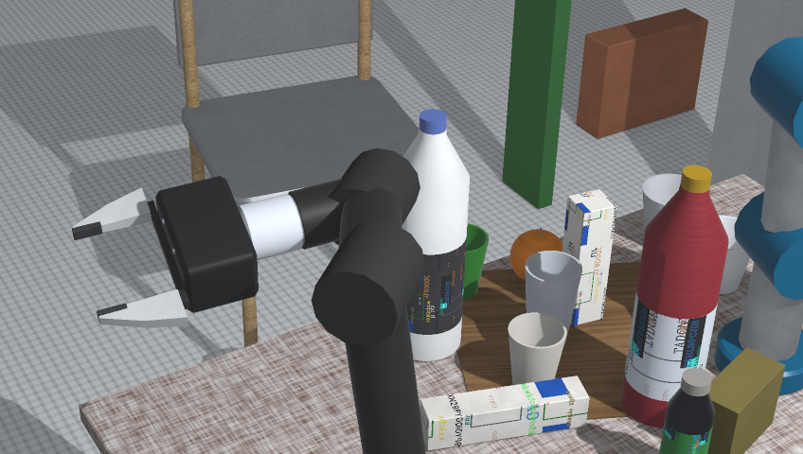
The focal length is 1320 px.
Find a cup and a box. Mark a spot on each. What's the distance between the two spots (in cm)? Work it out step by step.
Cup: pixel (552, 284), depth ≈ 153.9 cm
Box: pixel (503, 412), depth ≈ 144.8 cm
Offset in the image plane ≈ 15.2 cm
Depth offset = 153.9 - 144.8 = 9.1 cm
Distance = √(offset in the image plane² + depth offset²) = √(15.2² + 9.1²) = 17.7 cm
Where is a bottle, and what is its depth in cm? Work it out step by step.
Pixel: (689, 415)
Edges: (666, 408), (713, 417)
Size in the image = √((713 - 666)² + (417 - 408)²) = 48 px
True size ≈ 4.8 cm
Depth = focal length × true size / size in the image = 1320 × 4.8 / 48 = 132.0 cm
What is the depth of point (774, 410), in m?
1.490
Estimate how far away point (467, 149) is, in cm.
353.8
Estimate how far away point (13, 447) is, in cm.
253.5
